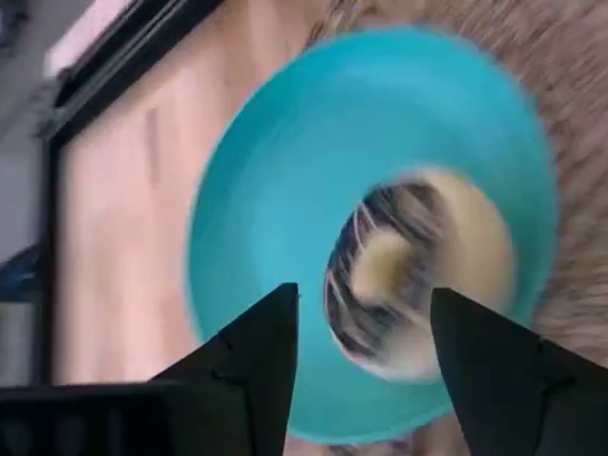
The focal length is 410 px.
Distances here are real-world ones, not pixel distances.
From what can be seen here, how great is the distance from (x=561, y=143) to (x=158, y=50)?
35.2 cm

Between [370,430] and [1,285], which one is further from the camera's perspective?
[1,285]

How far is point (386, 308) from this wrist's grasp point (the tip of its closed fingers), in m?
0.05

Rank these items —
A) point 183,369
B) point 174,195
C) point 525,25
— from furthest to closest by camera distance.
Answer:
point 174,195 > point 525,25 > point 183,369

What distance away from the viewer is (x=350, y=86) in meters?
0.23

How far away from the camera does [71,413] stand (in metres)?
0.04

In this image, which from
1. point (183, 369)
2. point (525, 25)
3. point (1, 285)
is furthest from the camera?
point (1, 285)

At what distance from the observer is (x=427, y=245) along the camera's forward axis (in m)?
0.15

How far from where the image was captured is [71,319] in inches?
14.79

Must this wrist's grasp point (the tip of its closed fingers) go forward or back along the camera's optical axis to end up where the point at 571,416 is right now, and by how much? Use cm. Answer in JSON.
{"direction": "back", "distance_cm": 5.5}

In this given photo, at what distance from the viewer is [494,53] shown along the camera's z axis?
198mm

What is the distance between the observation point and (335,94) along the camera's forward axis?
0.788 feet

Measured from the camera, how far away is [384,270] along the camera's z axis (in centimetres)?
16.2

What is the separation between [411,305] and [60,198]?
417mm

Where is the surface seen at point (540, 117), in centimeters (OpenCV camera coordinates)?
(10.7, -5.0, 17.8)

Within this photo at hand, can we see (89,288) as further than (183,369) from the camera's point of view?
Yes

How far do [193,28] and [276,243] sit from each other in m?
0.24

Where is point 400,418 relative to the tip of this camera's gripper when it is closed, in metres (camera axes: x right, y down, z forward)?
(0.022, 0.057, 0.055)

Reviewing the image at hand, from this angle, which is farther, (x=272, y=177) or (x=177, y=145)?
(x=177, y=145)

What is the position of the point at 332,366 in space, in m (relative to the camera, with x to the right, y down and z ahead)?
(0.015, 0.071, 0.208)

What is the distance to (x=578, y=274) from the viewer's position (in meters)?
0.15

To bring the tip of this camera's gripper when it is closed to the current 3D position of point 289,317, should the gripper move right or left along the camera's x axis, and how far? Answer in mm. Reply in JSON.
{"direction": "left", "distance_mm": 21}

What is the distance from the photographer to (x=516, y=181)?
164 mm

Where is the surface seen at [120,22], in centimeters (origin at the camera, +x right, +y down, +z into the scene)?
(-17.7, -20.0, 41.2)

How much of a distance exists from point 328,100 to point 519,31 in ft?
0.35

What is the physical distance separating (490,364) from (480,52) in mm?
181

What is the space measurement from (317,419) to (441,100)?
166 mm
